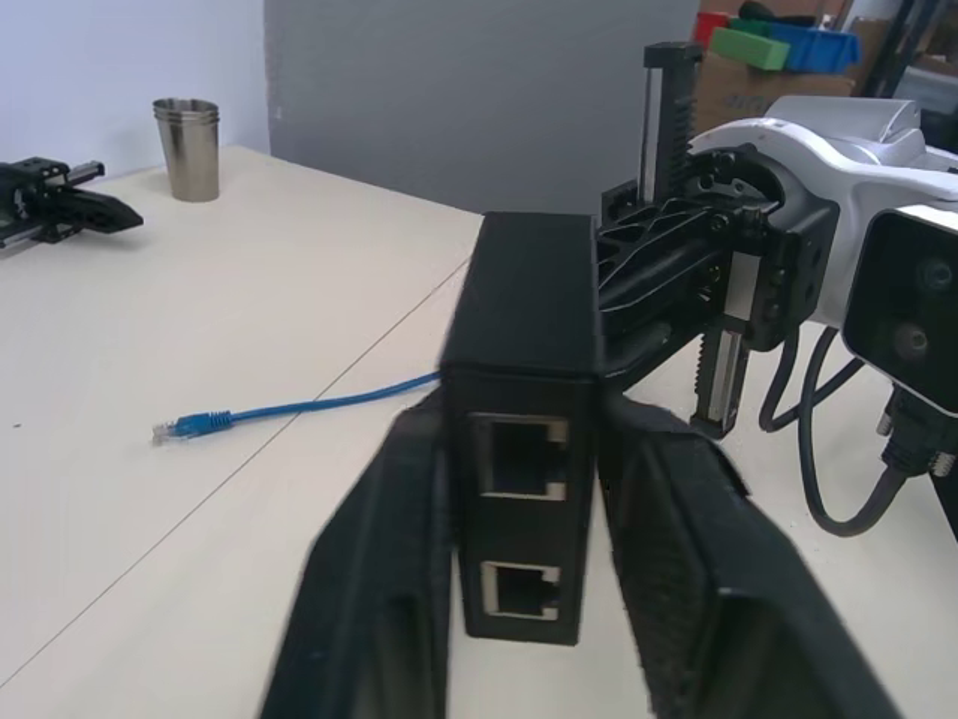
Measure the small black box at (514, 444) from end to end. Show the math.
Physical span ≈ 7.8 cm
Edges: (502, 638), (530, 215)
Apparent span = √((530 - 502)² + (638 - 215)²) = 424 px
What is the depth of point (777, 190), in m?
0.155
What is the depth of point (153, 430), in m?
0.326
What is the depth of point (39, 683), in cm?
21.7
